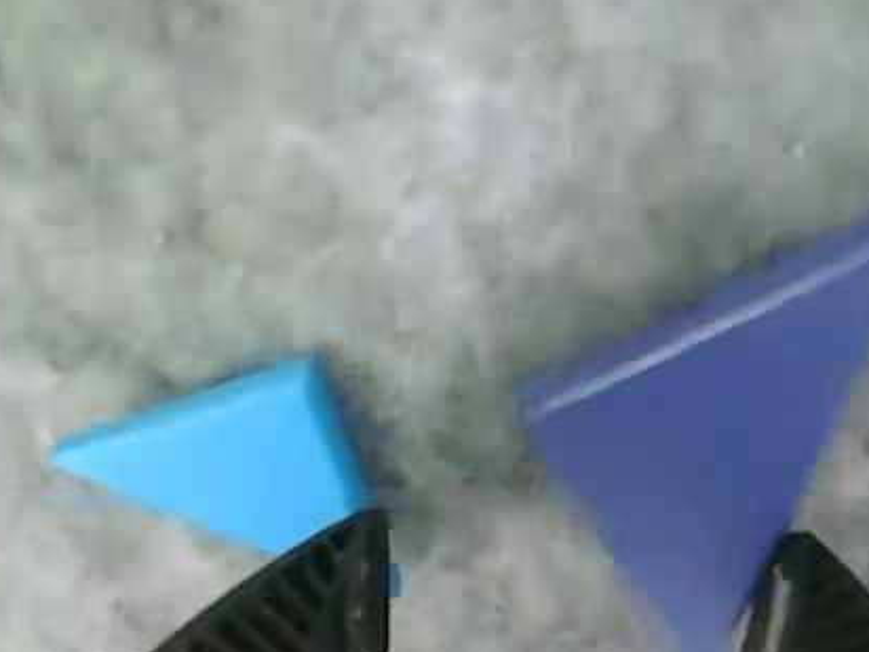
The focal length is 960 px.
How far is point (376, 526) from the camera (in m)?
0.120
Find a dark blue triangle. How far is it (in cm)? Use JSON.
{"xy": [730, 406], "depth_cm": 11.0}
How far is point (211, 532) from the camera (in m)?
0.140
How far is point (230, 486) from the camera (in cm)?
12.4
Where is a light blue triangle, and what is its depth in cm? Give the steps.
Position in the image: (224, 454)
Endpoints: (182, 397), (237, 541)
Apparent size = sqrt((237 - 182)^2 + (541 - 397)^2) = 154 px
True size: about 2.1 cm
Depth = focal length * true size / apparent size = 960 * 2.1 / 154 = 13.1 cm
